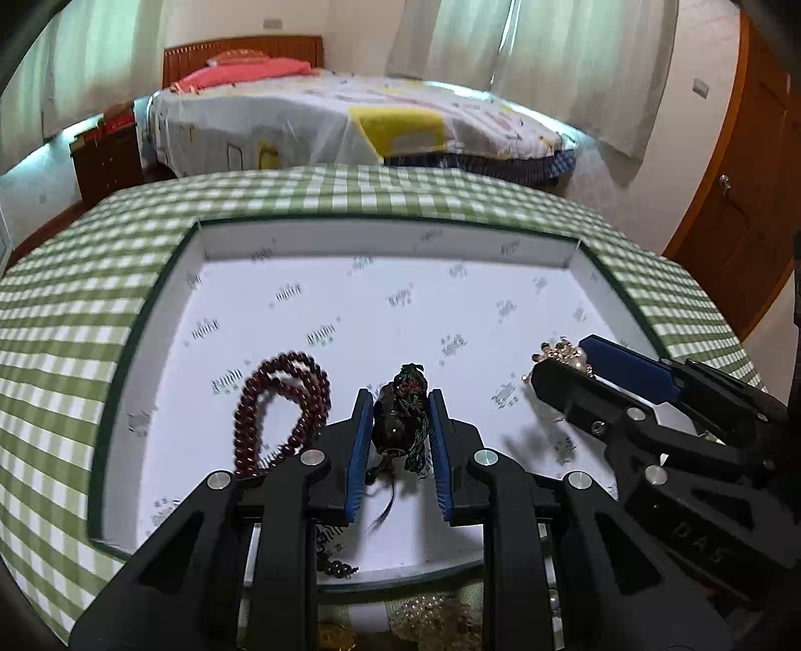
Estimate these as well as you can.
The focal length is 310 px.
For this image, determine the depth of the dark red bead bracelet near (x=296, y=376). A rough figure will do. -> 6 inches
